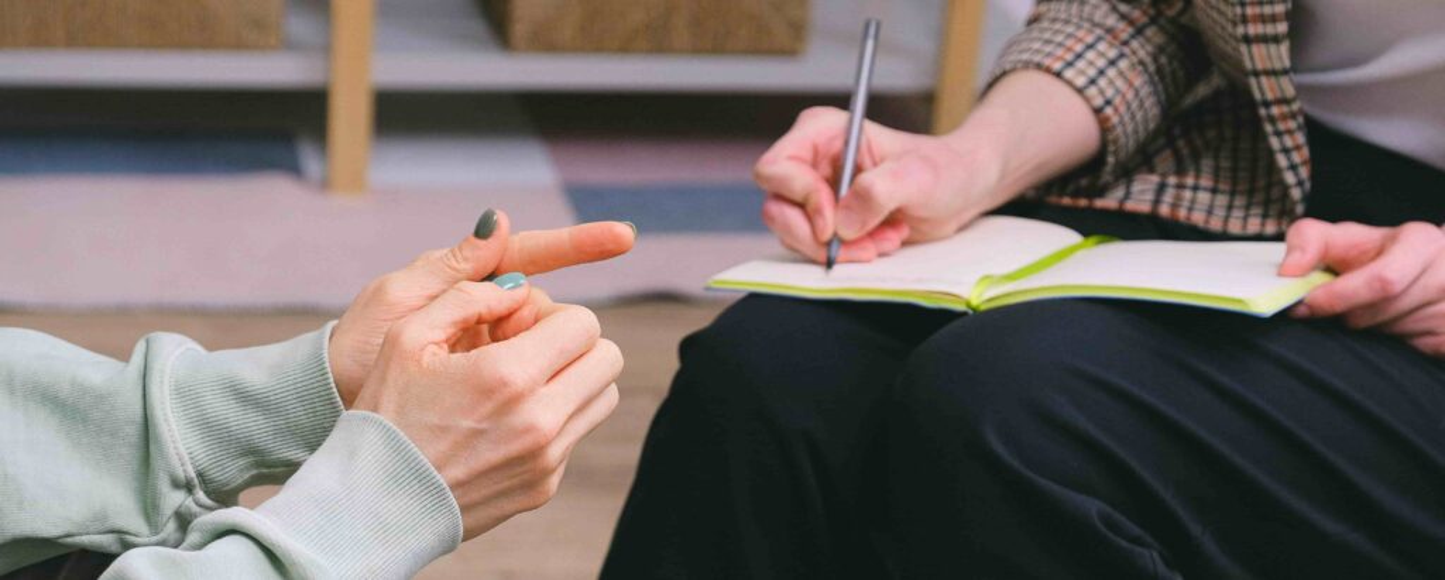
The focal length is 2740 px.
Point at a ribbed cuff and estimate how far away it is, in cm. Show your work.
Pixel: (253, 411)
Endpoints: (186, 453), (328, 364)
Size in the image = √((328 - 186)² + (453 - 364)²) = 168 px
Actual size ≈ 6.4 cm
Depth = focal length × actual size / size in the image = 2740 × 6.4 / 168 = 104.4 cm
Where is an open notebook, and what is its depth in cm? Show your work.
Pixel: (1042, 273)
Endpoints: (709, 285), (1324, 273)
Size in the image = √((1324 - 709)² + (285 - 273)²) = 615 px
Actual size ≈ 26.8 cm
Depth = focal length × actual size / size in the image = 2740 × 26.8 / 615 = 119.4 cm
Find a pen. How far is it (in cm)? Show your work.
Pixel: (855, 123)
Endpoints: (830, 271), (874, 19)
Size in the image = √((874 - 830)² + (271 - 19)²) = 256 px
Actual size ≈ 11.9 cm
Depth = focal length × actual size / size in the image = 2740 × 11.9 / 256 = 127.4 cm
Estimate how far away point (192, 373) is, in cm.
104.4
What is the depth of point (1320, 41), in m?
1.28
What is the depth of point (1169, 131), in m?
1.34
